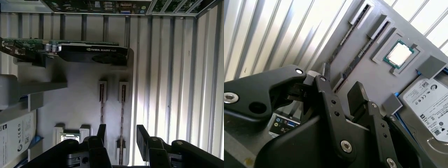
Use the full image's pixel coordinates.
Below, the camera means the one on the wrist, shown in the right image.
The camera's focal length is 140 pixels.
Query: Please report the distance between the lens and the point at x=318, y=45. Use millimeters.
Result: 226
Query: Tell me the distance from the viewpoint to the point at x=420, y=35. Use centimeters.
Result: 21.8
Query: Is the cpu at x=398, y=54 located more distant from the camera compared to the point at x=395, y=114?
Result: no
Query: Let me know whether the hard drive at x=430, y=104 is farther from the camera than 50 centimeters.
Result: no
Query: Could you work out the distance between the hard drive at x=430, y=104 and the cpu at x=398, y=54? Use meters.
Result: 0.091
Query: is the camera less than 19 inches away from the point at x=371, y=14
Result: yes
